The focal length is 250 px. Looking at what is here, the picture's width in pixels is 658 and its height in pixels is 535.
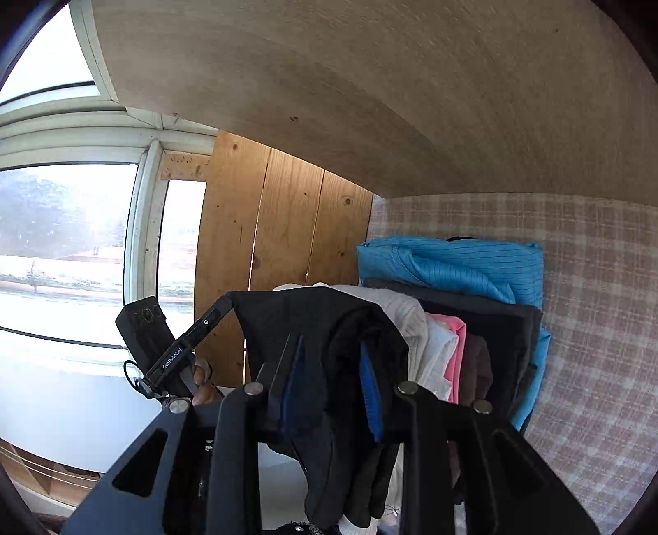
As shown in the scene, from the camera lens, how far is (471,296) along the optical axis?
192 mm

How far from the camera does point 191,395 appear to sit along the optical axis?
0.195 meters

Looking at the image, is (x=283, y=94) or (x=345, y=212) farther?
(x=345, y=212)

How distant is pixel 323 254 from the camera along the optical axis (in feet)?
1.338

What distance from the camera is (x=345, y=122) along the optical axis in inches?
7.68

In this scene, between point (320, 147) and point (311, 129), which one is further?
point (320, 147)

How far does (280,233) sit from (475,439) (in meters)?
0.361

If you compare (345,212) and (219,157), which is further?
(345,212)

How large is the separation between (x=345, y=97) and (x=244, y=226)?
252mm

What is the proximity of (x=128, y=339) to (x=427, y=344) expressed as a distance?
24.5 cm

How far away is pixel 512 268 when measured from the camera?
173 mm

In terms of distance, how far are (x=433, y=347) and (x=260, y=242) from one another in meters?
0.296

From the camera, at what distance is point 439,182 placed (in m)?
0.265

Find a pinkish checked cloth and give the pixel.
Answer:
[596, 288]

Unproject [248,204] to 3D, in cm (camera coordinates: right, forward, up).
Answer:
(-12.0, 35.2, 10.2)

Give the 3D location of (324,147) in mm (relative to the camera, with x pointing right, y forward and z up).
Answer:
(-6, 252, 138)

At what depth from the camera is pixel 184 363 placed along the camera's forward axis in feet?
0.650

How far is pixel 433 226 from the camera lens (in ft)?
1.008
